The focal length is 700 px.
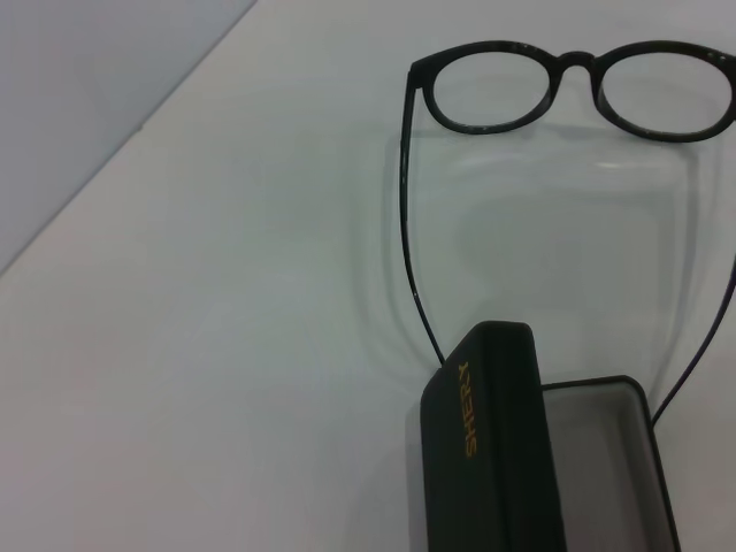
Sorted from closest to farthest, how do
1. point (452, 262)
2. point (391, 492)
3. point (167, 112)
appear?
point (391, 492) → point (452, 262) → point (167, 112)

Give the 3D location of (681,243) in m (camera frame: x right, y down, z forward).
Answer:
(0.133, -0.015, 0.293)

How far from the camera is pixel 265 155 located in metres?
0.364

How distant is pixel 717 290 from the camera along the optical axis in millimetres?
280

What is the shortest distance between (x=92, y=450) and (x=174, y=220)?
11.8 centimetres

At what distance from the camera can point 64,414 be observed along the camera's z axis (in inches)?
12.34

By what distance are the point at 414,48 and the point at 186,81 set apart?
0.426ft

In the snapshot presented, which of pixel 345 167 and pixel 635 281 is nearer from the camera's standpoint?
pixel 635 281

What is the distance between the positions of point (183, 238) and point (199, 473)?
11.9cm

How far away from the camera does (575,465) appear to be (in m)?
0.253

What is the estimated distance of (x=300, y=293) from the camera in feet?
1.049

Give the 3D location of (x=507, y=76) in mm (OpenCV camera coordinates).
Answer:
(74, -102, 355)

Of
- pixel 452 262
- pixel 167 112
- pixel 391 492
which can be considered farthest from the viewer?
pixel 167 112

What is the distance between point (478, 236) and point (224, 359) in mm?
126

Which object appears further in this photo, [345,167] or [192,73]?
[192,73]

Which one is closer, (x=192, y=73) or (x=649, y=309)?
(x=649, y=309)

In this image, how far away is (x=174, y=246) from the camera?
1.141 feet

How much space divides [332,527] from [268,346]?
0.274ft

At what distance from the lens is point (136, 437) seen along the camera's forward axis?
301mm

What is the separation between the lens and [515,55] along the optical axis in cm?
36.1

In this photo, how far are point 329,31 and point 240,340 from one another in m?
0.191

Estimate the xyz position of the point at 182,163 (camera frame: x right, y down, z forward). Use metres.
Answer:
(-0.094, -0.061, 0.373)

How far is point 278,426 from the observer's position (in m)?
0.290
